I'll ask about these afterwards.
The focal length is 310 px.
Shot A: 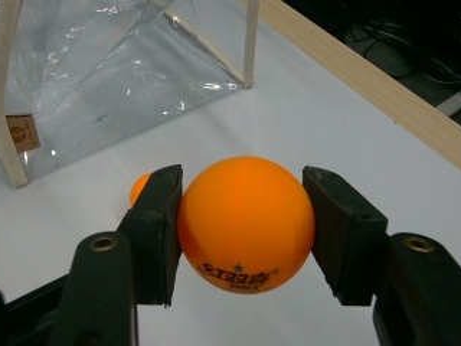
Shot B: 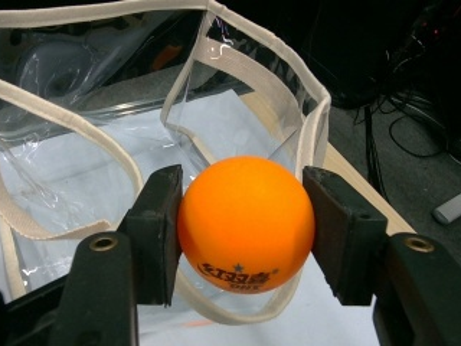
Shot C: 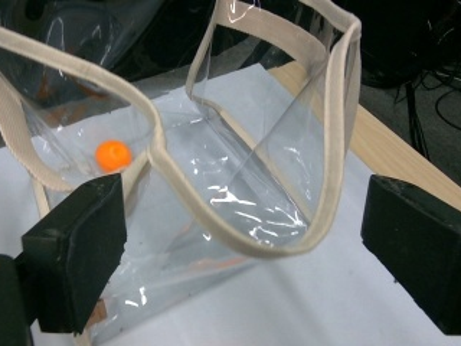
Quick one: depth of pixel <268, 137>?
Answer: Roughly 40.0 cm
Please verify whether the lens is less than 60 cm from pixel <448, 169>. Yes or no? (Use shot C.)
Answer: No
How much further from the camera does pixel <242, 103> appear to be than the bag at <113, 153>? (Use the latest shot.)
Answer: Roughly 11.2 cm
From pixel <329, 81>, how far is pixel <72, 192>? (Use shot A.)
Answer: Roughly 30.2 cm
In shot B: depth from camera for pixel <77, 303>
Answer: Roughly 5.2 cm
